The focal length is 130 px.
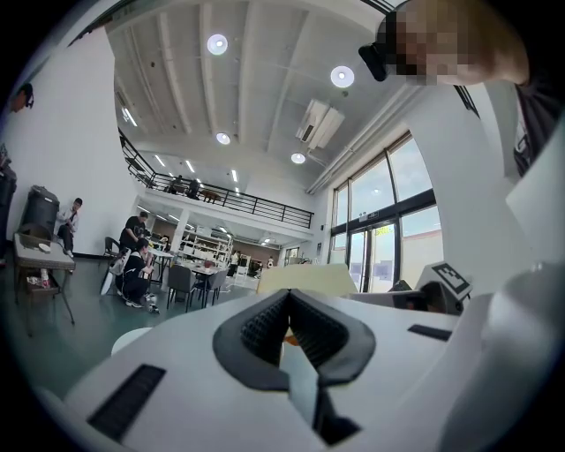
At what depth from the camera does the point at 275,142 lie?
5117mm

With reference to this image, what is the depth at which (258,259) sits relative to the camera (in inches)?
298.49

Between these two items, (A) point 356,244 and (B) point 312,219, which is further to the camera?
(B) point 312,219

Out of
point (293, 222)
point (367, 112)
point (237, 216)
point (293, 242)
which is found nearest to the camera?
point (367, 112)

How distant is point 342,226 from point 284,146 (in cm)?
403.9

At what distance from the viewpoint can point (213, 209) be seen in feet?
15.430

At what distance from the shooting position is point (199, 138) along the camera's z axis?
518.0 cm

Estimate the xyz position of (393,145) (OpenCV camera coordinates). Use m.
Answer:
(2.813, -2.055, 2.554)

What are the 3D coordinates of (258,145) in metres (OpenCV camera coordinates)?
(-1.196, -3.683, 5.568)

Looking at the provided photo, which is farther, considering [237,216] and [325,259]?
[237,216]

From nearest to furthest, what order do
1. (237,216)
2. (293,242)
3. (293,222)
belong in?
(237,216)
(293,222)
(293,242)

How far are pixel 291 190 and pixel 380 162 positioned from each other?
150.96 inches

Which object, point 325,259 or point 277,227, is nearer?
point 325,259

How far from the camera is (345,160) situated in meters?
3.909

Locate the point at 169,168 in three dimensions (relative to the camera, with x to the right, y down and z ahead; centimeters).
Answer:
(-739.2, -367.2, 668.2)

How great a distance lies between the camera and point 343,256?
3.759m

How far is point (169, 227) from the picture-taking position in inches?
296.16

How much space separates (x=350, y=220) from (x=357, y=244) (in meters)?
0.832

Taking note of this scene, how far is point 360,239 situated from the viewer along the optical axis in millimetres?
3268

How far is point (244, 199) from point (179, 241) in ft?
9.998

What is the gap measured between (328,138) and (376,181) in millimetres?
1985

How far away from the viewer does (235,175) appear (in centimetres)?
694.1

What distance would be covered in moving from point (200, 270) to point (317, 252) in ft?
12.580
